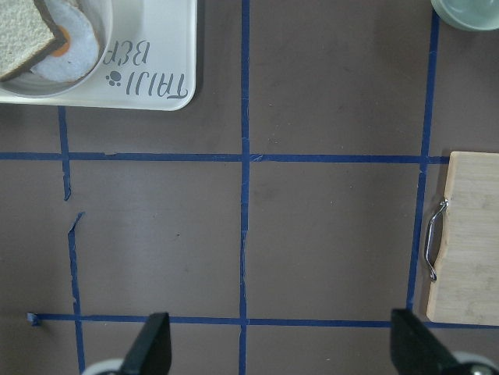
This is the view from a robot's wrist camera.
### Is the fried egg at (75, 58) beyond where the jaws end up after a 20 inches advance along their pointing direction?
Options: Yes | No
No

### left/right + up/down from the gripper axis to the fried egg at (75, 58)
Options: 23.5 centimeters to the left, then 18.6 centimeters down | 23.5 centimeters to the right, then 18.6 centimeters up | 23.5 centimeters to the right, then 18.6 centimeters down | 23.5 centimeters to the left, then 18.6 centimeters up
23.5 centimeters to the left, then 18.6 centimeters up

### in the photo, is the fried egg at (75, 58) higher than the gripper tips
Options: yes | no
yes

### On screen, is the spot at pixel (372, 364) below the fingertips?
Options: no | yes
yes

